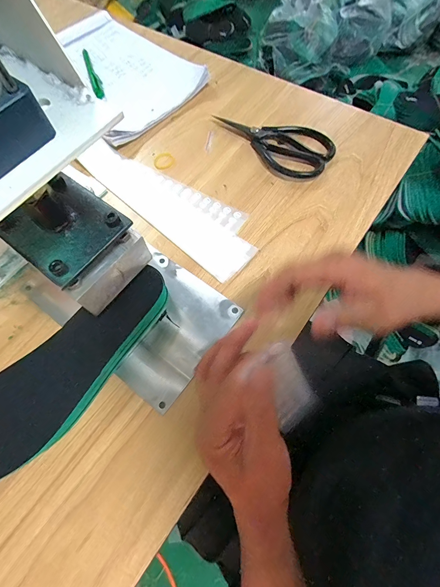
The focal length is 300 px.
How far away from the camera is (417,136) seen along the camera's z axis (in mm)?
438

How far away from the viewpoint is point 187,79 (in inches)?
19.46

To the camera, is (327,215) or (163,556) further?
(163,556)

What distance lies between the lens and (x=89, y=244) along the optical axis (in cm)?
24.2

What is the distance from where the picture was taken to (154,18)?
6.332ft

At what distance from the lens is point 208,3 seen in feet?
6.17

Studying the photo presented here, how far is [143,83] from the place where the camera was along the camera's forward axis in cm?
51.1

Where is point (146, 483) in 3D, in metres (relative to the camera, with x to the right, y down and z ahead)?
(-0.070, 0.180, 0.283)

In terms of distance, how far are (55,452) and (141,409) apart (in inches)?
3.66

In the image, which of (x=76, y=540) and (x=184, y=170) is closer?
(x=76, y=540)

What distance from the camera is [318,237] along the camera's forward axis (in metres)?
0.38

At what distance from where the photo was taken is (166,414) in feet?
1.00

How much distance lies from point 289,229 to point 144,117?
0.30 m

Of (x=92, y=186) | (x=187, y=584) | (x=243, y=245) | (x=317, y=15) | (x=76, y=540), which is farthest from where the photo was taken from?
(x=317, y=15)

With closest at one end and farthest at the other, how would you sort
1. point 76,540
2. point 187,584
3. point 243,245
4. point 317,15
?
1. point 76,540
2. point 243,245
3. point 187,584
4. point 317,15

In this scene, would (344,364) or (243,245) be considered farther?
(243,245)

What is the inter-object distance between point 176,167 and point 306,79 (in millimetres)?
1523

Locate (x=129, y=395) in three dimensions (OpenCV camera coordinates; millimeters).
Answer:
(-96, 108, 318)

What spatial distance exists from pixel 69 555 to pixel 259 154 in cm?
50.7

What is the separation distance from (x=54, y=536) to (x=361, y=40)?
2298 mm

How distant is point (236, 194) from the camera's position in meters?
0.42

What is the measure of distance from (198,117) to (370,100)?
0.95 meters

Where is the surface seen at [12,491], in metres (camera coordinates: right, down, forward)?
(-0.202, 0.193, 0.290)
